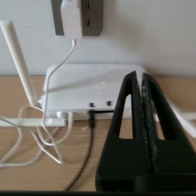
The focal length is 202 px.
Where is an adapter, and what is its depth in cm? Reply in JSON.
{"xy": [71, 15], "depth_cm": 30.3}
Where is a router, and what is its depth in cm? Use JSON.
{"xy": [87, 86], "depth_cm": 37.4}
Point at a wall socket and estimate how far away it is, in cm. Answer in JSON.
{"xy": [95, 13], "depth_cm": 34.2}
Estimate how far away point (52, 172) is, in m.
0.288
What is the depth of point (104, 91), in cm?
36.9
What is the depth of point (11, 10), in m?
0.328
